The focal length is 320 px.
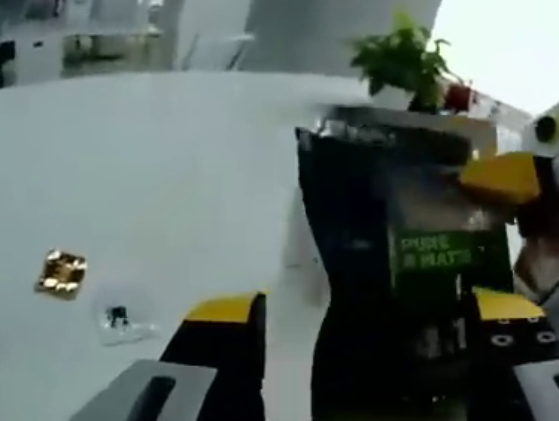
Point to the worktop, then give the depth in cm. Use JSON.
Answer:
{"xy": [115, 181], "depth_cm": 47.1}

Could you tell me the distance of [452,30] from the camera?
1.830 m

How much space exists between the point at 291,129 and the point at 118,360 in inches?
26.64

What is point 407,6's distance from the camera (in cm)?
200.5

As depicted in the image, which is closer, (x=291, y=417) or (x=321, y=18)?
(x=291, y=417)

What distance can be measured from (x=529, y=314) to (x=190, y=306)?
0.316 meters

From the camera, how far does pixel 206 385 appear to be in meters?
0.070

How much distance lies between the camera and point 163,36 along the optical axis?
8.059 ft

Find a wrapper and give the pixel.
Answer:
(60, 272)

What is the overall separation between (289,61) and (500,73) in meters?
2.040

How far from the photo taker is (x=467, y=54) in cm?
181.8

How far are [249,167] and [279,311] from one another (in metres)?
0.316

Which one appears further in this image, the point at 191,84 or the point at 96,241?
the point at 191,84

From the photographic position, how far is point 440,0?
1.802 m

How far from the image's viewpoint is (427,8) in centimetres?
190.4

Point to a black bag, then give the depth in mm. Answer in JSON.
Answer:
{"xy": [398, 285], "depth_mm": 132}

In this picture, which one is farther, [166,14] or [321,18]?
[321,18]

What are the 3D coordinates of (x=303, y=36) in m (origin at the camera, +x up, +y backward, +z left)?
(1.690, -2.770, -0.174)

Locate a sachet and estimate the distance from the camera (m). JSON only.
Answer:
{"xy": [119, 318], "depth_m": 0.290}

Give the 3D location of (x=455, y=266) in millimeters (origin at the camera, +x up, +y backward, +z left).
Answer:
(-29, -129, -80)

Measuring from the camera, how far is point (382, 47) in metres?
0.930

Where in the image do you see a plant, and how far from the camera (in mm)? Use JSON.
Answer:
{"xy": [401, 61], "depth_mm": 895}
